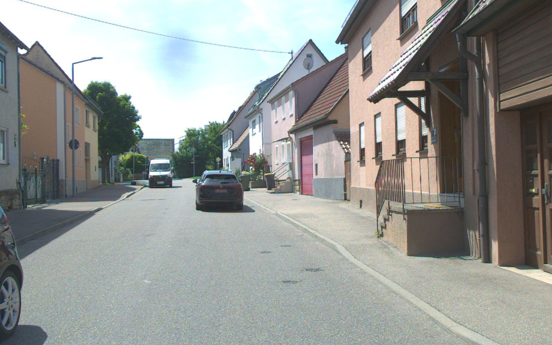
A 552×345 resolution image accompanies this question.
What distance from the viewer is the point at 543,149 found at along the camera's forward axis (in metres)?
7.37

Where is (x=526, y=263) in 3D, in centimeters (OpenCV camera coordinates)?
(360, 125, 772)

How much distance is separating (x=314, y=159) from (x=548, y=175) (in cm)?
1985

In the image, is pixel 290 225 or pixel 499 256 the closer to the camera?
pixel 499 256

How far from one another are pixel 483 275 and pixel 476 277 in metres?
0.18

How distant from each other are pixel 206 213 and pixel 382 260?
10572 millimetres

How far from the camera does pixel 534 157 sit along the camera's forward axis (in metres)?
7.80

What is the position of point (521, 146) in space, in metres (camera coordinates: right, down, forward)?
(3.61, -0.37, 7.91)

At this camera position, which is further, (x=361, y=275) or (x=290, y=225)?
(x=290, y=225)

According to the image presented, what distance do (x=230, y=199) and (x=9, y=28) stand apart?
32.5 feet

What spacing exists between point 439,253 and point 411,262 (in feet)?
3.16

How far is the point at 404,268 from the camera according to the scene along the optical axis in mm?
7898

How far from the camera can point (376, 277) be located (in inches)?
291

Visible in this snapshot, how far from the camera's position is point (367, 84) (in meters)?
17.1

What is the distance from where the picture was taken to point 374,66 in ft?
52.1

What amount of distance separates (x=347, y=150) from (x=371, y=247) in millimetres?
13204

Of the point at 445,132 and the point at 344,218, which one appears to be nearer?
the point at 445,132

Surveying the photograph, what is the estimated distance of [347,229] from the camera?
39.8 ft

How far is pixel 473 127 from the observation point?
28.4 ft

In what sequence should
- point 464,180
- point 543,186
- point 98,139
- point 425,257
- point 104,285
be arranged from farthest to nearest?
point 98,139 > point 464,180 > point 425,257 > point 543,186 > point 104,285

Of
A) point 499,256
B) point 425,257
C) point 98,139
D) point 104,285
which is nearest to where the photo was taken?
point 104,285

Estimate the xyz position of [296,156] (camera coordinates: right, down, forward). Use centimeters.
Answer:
(115, -90, 3058)

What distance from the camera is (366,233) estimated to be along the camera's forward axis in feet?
37.3
